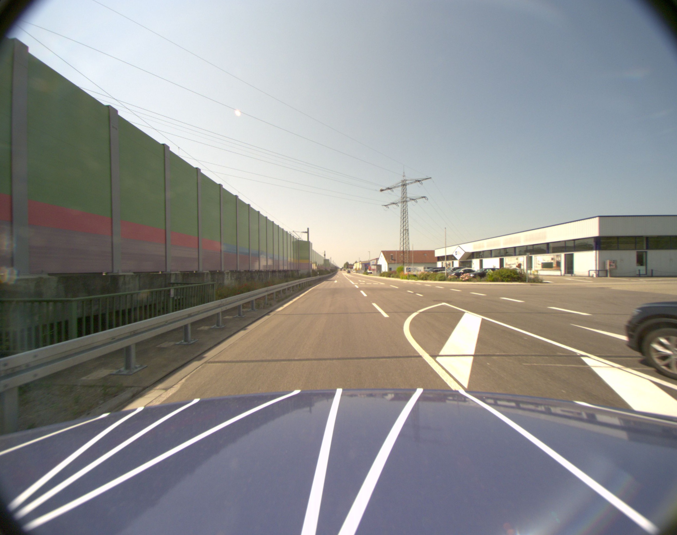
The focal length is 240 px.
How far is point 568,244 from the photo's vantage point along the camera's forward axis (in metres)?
36.8

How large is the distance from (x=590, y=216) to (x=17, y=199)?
4012cm

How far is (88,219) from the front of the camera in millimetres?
5984

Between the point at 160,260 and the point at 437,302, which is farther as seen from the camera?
the point at 437,302

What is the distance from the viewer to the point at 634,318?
25.2ft

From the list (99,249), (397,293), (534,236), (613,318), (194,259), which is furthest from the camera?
(534,236)

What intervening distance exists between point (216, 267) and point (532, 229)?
40633 mm

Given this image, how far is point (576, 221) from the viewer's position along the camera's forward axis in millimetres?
27537

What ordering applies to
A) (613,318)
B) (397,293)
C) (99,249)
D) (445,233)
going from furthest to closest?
(445,233) → (397,293) → (613,318) → (99,249)

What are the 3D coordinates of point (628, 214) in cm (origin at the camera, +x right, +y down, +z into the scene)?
(3048, -585, 2515)

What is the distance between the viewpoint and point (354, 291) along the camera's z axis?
1543cm

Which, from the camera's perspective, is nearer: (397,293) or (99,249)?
(99,249)

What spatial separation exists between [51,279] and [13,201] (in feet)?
5.41

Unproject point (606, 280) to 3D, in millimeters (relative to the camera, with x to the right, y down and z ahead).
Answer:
(24931, 960, 22247)

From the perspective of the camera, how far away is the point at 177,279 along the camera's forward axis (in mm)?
8754

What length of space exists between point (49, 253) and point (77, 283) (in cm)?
80

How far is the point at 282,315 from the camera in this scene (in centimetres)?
859

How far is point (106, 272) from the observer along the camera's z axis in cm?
645

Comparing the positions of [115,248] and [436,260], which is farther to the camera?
[436,260]

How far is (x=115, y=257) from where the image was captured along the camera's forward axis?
665 centimetres

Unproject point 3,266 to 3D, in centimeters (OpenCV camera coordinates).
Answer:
(-631, -8, 446)

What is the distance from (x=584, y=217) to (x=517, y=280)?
40.9 ft

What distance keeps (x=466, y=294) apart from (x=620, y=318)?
6609 mm
